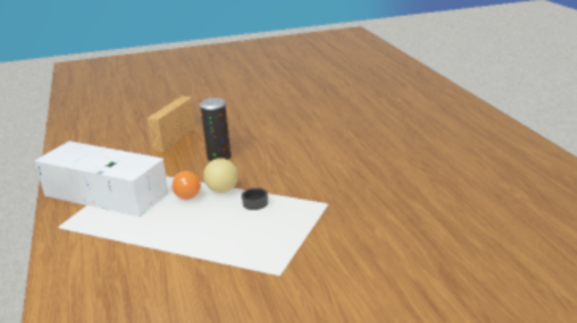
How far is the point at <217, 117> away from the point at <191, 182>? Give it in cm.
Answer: 17.4
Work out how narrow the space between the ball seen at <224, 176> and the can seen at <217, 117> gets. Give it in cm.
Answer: 8.3
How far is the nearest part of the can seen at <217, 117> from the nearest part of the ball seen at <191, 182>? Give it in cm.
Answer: 11.5
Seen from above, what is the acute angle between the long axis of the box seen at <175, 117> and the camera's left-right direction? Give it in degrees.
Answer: 67
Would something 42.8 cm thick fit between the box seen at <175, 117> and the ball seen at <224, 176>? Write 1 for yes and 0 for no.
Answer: 0
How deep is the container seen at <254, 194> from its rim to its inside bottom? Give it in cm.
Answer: 1.5
